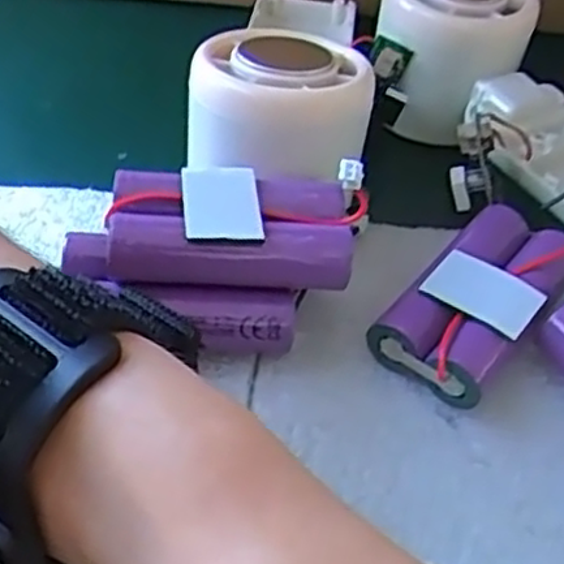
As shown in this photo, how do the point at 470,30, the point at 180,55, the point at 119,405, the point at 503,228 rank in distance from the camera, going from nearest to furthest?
1. the point at 119,405
2. the point at 503,228
3. the point at 470,30
4. the point at 180,55

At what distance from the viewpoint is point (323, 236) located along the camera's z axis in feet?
0.78

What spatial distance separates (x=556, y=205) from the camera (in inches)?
10.83

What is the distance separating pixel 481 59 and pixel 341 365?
0.14 m

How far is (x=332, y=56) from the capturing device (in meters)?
0.27

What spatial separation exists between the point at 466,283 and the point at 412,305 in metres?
0.02

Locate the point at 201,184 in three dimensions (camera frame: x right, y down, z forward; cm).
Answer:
(-2.3, -2.7, 24.0)

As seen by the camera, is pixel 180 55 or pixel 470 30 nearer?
pixel 470 30

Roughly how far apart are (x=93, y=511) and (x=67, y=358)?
0.03m

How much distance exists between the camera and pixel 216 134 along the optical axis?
25.6cm

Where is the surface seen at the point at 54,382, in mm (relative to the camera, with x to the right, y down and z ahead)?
(-39, 17, 148)

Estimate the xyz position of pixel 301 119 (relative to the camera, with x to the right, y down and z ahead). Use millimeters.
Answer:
(6, -46, 245)

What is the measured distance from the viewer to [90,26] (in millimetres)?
385

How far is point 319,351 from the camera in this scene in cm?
25.2

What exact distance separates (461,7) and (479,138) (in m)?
0.06

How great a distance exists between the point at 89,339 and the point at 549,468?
13.6 centimetres

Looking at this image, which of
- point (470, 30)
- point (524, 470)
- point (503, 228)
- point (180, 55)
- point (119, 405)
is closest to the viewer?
point (119, 405)

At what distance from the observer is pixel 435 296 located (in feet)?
0.80

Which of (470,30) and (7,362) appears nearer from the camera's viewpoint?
(7,362)

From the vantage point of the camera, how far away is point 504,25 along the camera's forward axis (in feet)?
1.01

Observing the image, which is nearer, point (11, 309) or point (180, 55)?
point (11, 309)

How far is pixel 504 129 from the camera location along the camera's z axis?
0.29 metres
